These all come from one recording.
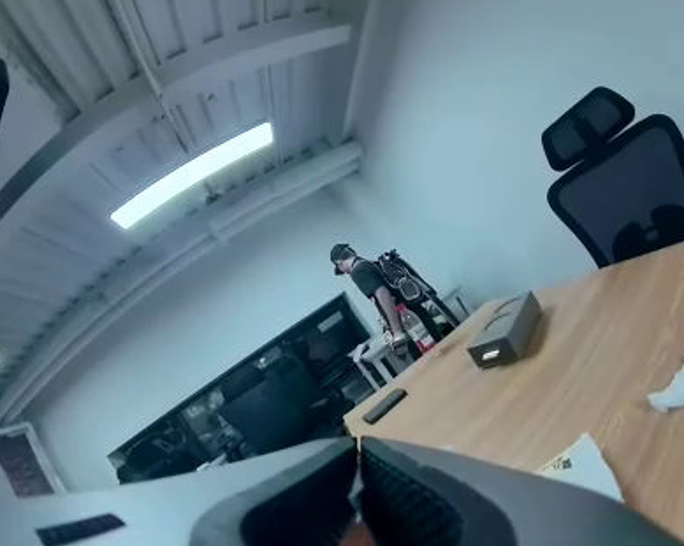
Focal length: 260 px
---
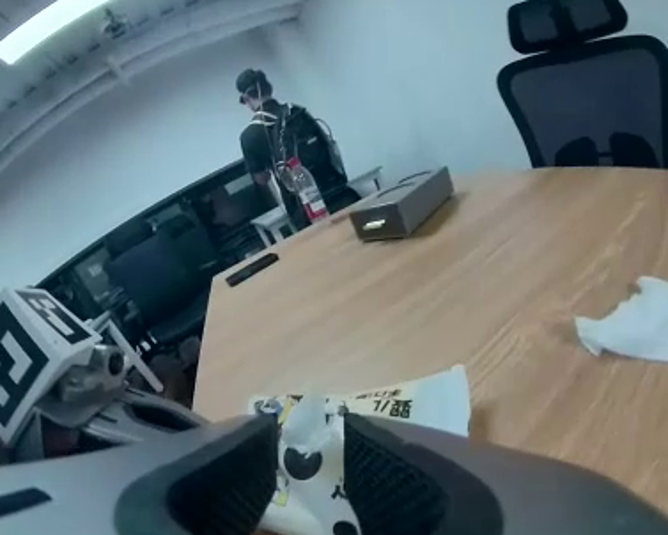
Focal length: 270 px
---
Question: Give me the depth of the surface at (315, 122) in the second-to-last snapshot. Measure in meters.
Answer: 2.80 m

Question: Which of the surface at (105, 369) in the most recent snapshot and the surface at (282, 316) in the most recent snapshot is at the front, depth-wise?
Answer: the surface at (105, 369) in the most recent snapshot

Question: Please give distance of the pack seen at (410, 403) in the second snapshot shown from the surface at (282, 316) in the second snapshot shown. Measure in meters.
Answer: 0.27 m

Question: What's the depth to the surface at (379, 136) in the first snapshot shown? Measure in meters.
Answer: 2.32 m

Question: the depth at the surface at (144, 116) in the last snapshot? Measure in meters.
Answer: 2.07 m

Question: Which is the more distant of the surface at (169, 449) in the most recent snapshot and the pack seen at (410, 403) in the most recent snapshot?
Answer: the pack seen at (410, 403) in the most recent snapshot

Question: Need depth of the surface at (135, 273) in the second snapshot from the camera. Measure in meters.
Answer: 1.48 m

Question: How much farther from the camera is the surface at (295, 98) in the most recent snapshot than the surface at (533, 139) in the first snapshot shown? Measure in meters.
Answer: 1.42 m

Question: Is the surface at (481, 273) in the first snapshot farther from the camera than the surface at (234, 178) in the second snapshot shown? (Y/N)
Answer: N

